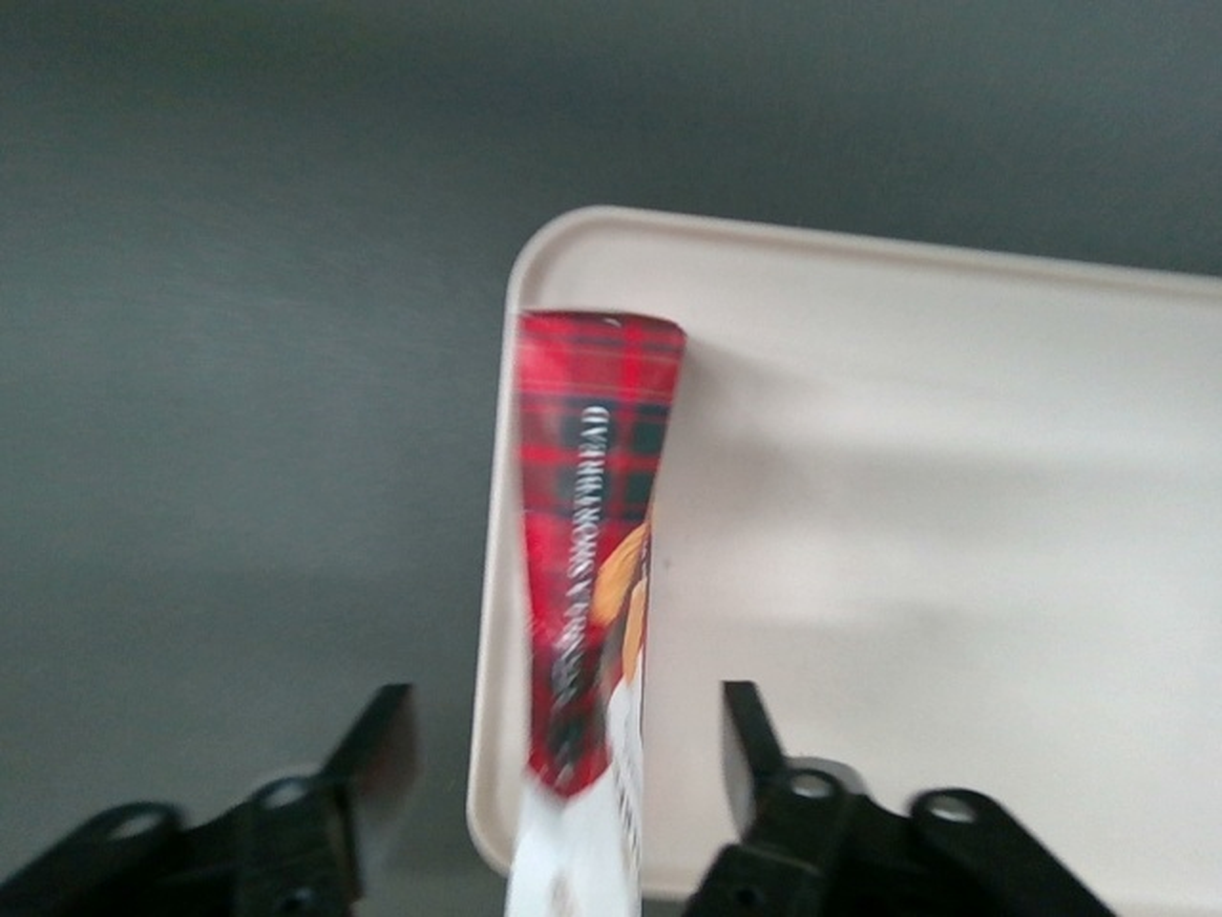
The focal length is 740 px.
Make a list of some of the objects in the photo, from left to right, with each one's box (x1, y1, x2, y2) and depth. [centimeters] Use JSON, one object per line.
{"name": "white plastic tray", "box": [468, 208, 1222, 915], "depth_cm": 29.1}
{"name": "red plaid snack packet", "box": [510, 311, 685, 915], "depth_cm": 17.3}

